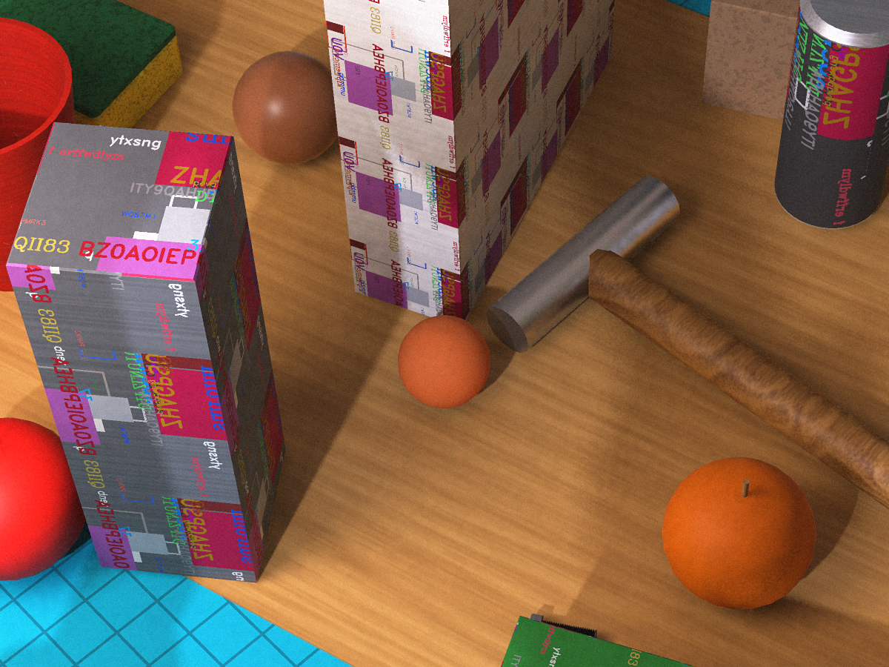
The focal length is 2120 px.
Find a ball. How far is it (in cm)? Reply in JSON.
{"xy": [444, 362], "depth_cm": 95.4}
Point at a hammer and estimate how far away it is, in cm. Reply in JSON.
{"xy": [683, 333], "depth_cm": 97.8}
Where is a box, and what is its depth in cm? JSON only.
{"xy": [152, 345], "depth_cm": 79.7}
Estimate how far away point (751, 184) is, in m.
1.062
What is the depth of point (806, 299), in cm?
101.8
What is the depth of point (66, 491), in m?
0.906
